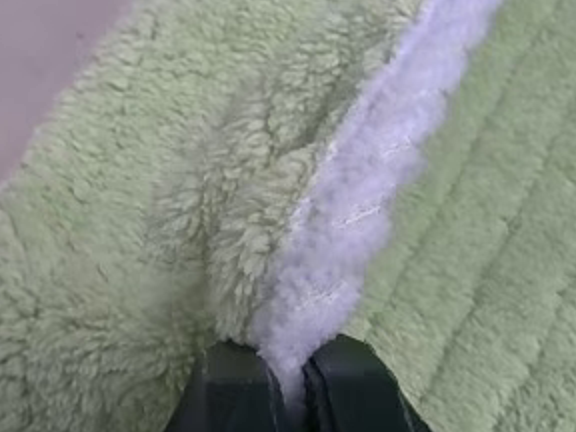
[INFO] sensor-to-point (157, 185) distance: 11.6 centimetres
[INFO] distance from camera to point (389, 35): 10.8 centimetres
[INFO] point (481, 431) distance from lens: 10.2 centimetres
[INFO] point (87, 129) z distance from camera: 12.5 centimetres
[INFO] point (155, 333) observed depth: 10.1 centimetres
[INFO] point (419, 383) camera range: 10.6 centimetres
